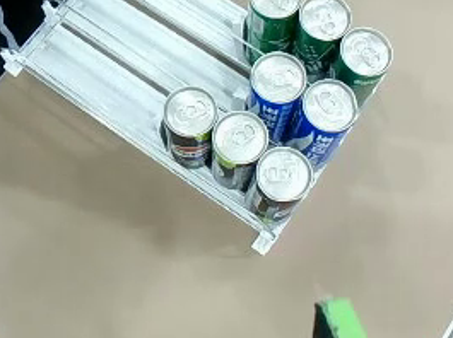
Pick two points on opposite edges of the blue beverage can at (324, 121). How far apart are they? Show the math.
Physical size ≈ 4.9 cm
Opposite edges: (300, 105), (344, 135)
Apparent size = √((344 - 300)² + (135 - 105)²) = 53 px
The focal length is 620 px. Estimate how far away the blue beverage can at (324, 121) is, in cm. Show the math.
Depth = focal length × physical size / apparent size = 620 × 4.9 / 53 = 57.3 cm
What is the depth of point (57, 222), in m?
0.674
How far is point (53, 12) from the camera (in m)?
0.748
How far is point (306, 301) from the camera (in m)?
0.625
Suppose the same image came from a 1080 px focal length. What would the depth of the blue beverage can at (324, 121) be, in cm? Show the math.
Depth = focal length × physical size / apparent size = 1080 × 4.9 / 53 = 99.8 cm
